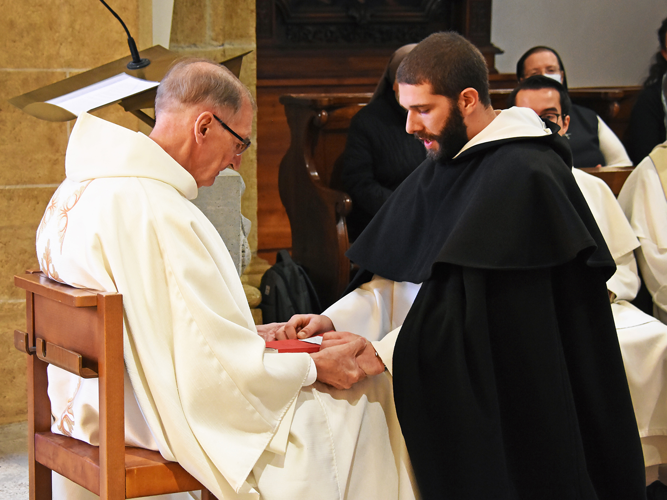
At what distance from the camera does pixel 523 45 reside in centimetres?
745

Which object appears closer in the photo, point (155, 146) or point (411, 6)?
point (155, 146)

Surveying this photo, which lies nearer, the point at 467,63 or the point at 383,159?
the point at 467,63

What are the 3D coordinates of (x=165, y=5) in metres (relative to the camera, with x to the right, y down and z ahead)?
(-0.84, -1.22, 4.21)

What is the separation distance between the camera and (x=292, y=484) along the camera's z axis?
207 centimetres

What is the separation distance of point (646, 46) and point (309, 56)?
10.5ft

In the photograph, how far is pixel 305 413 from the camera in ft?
7.17

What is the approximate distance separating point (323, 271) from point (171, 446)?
2426 millimetres

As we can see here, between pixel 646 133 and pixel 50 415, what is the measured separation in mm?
3850

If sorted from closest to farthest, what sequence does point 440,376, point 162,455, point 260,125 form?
1. point 162,455
2. point 440,376
3. point 260,125

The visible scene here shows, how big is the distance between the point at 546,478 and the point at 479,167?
0.95 m

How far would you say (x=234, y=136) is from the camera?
2.25 m

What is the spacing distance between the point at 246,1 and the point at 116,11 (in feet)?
3.31

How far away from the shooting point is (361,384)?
2.38 metres

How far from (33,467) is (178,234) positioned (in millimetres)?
781

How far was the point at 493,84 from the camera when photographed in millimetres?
6862

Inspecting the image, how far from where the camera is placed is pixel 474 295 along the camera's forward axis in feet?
7.83

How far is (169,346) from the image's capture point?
1.97 meters

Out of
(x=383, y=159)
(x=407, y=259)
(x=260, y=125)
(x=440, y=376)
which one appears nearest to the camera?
(x=440, y=376)

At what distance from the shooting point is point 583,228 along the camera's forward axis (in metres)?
2.43

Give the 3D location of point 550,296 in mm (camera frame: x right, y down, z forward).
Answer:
(629, 133, 2448)

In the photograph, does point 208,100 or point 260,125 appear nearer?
point 208,100

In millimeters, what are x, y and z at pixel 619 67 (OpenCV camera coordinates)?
(2616, -1667, 7747)
